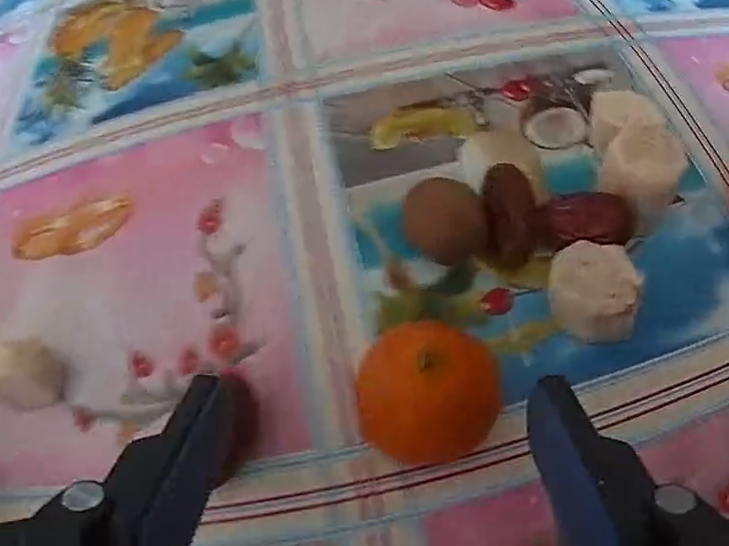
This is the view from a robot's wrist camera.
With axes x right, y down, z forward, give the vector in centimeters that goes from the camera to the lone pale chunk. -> (-9.6, 3.5, 13.0)
